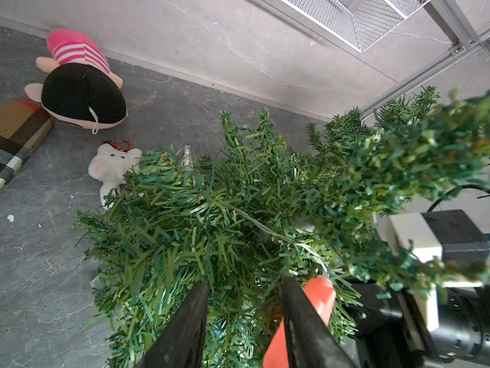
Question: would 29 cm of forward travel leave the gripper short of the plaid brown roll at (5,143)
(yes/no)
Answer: No.

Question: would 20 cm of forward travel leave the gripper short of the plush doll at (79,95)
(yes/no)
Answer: Yes.

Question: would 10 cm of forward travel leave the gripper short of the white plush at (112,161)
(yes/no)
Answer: Yes.

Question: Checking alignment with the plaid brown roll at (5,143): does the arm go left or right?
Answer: Left.

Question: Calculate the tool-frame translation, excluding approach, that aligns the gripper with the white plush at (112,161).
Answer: 0.226 m left, 0.050 m down.

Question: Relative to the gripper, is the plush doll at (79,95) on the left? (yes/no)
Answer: Yes.

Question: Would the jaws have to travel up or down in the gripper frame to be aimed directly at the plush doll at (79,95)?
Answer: Up.

